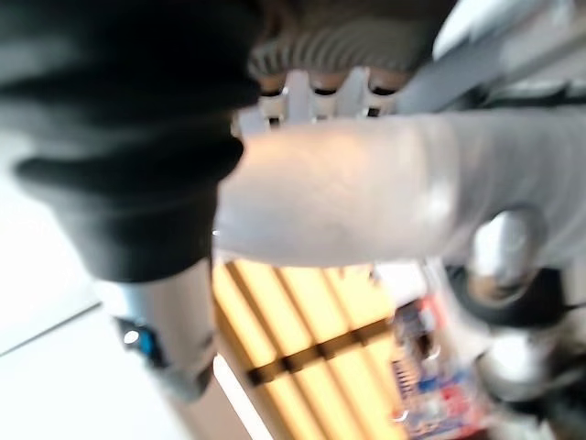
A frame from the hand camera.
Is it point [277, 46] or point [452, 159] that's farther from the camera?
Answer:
Point [452, 159]
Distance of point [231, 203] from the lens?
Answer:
Approximately 109 millimeters
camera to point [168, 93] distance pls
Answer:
Approximately 48 millimeters
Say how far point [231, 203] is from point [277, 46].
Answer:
Approximately 53 millimeters
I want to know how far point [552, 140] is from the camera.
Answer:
Approximately 109 millimeters
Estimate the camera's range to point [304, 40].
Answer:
Approximately 73 millimeters
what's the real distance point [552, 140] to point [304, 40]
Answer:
Approximately 104 millimeters
